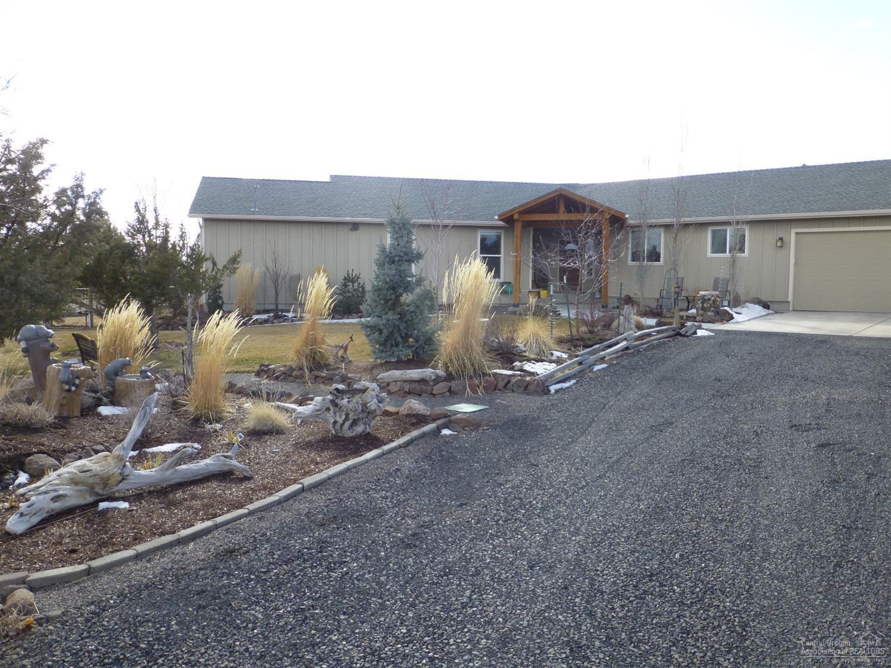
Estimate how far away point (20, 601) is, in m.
3.165
